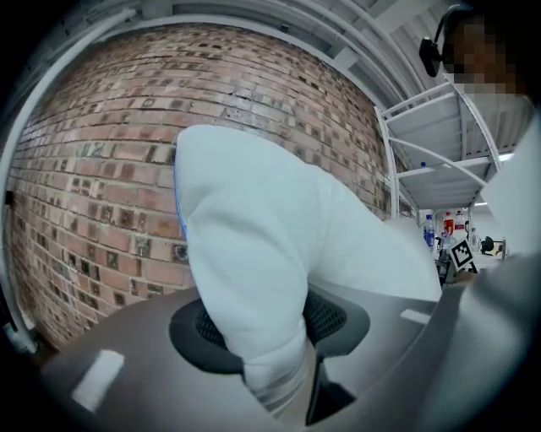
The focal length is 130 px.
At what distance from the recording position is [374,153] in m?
0.615

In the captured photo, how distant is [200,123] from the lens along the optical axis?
29.6 cm

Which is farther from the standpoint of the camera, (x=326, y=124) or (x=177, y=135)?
(x=326, y=124)

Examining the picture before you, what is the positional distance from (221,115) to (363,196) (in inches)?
26.07

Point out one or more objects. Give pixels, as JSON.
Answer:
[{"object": "cushion", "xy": [254, 253]}]

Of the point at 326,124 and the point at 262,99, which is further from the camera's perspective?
the point at 326,124

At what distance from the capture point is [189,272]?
0.274 metres

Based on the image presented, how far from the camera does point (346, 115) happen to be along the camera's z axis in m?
0.545

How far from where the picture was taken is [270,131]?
0.372 meters

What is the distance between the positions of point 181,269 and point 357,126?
3.380 ft

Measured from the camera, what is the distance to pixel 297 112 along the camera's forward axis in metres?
0.419

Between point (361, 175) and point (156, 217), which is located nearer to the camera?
point (156, 217)

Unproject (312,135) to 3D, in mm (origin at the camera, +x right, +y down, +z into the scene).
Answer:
(162, -311, 434)

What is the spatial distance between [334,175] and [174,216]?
1.786ft

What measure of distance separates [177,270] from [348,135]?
87.7 centimetres

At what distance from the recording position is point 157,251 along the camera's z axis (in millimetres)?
247

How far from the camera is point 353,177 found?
1.663 feet

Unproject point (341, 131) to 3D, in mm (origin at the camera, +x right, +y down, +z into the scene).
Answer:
(342, -409, 506)
